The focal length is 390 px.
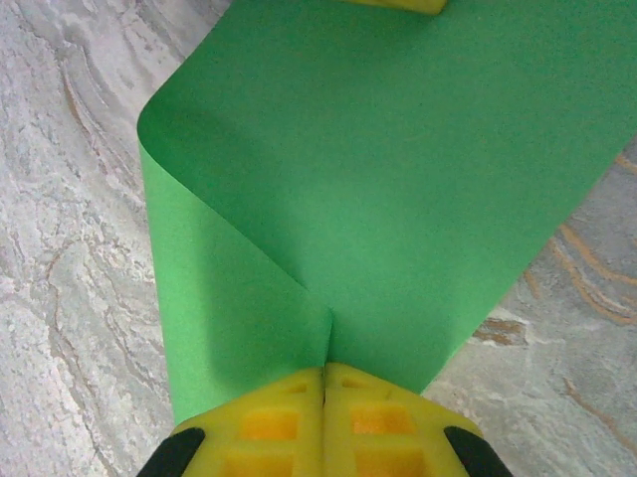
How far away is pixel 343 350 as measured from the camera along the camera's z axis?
0.308ft

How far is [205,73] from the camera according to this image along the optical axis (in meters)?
0.11

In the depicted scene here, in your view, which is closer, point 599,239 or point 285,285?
point 599,239

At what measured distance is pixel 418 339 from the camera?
88 millimetres

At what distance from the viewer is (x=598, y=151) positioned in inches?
3.02

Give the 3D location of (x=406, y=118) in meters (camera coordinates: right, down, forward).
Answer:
(0.020, -0.027, 0.088)

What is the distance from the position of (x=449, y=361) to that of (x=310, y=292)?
36 mm

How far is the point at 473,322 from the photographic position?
85mm

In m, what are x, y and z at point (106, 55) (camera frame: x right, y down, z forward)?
(-0.068, -0.059, 0.122)

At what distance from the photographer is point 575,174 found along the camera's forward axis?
78 mm

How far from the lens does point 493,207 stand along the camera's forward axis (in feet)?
0.27

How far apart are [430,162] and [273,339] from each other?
0.190 feet

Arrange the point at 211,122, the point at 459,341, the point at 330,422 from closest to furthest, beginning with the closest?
1. the point at 330,422
2. the point at 459,341
3. the point at 211,122

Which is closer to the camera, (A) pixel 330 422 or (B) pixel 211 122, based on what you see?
(A) pixel 330 422

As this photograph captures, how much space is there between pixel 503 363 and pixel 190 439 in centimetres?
6.4

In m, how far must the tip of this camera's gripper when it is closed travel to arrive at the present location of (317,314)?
0.02

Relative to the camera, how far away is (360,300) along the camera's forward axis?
0.09 meters

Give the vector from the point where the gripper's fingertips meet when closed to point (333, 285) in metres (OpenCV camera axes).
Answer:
(0.002, -0.024, 0.001)

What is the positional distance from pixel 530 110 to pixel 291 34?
2.39 inches

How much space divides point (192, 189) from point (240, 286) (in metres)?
0.03

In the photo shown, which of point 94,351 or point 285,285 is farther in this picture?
point 94,351

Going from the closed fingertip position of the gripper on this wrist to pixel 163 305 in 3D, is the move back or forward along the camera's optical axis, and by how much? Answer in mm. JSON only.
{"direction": "forward", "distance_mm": 19}

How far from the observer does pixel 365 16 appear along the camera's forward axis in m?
0.09

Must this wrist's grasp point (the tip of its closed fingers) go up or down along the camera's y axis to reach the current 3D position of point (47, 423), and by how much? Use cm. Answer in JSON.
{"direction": "down", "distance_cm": 2.7}

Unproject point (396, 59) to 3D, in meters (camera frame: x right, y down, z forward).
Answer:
(0.018, -0.042, 0.089)

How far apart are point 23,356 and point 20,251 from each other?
0.04 meters

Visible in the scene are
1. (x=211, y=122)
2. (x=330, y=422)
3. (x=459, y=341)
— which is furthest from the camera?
(x=211, y=122)
